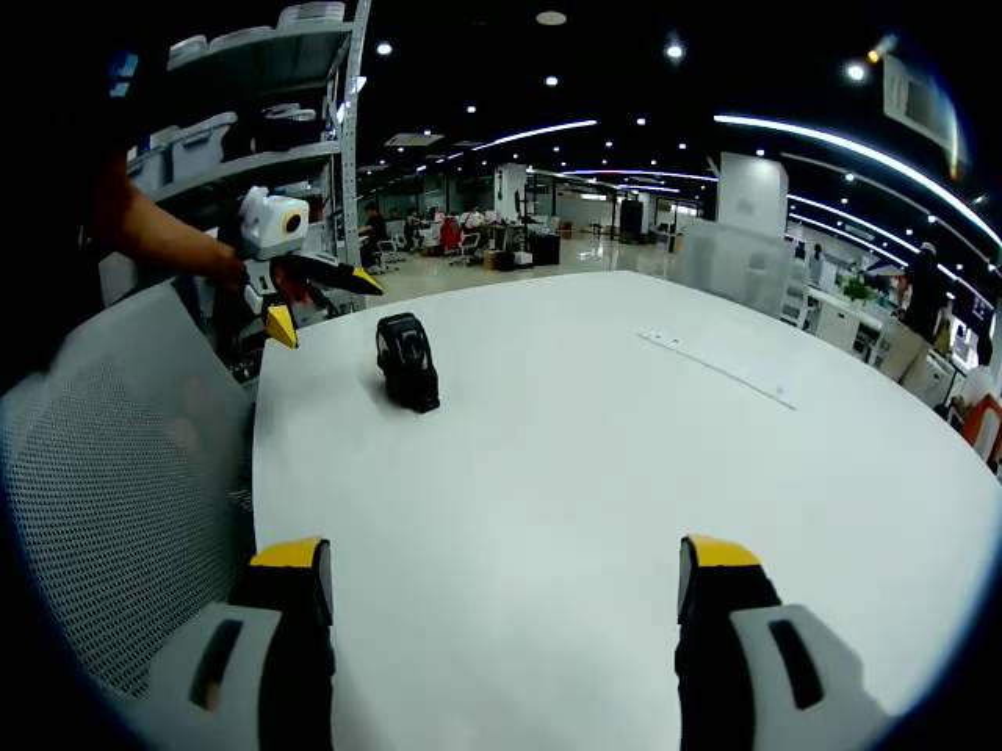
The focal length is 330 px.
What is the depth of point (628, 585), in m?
0.171
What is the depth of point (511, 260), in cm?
453.4
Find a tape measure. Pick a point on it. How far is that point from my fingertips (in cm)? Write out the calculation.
Where the fingertips would meet: pixel (517, 537), depth ≈ 12.5 cm
Tape measure: pixel (407, 362), depth ≈ 32.6 cm
Ahead = object depth - fingertip depth = 32.6 - 12.5 = 20.1 cm
Right of the fingertips ≈ -10.6 cm
Down from the fingertips ≈ -8.6 cm
Total distance = √(ahead² + right² + down²) = √(20.1² + (-10.6)² + (-8.6)²) = 24.3 cm
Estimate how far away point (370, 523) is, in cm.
21.1
